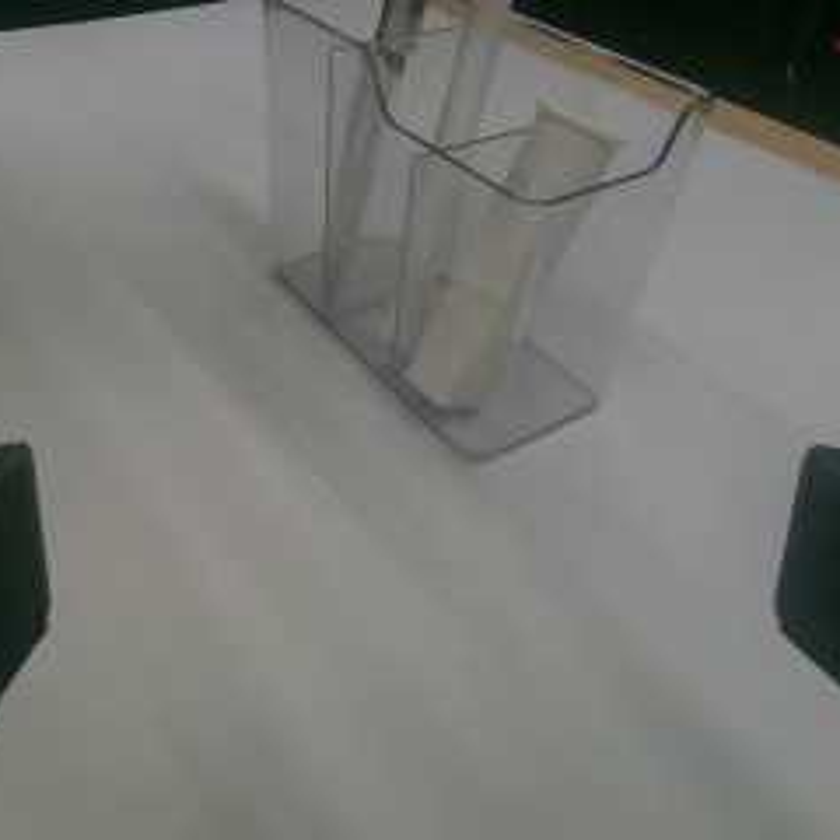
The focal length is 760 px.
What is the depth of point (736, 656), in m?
0.19
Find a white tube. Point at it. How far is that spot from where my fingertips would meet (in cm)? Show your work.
Where the fingertips would meet: at (385, 464), depth ≈ 11.2 cm
White tube: at (565, 155), depth ≈ 22.3 cm
Forward = object depth - fingertip depth = 22.3 - 11.2 = 11.1 cm
Right of the fingertips ≈ 6.1 cm
Down from the fingertips ≈ -8.4 cm
Distance = √(forward² + right² + down²) = √(11.1² + 6.1² + (-8.4)²) = 15.2 cm
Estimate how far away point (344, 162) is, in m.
0.23
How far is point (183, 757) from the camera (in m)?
0.16
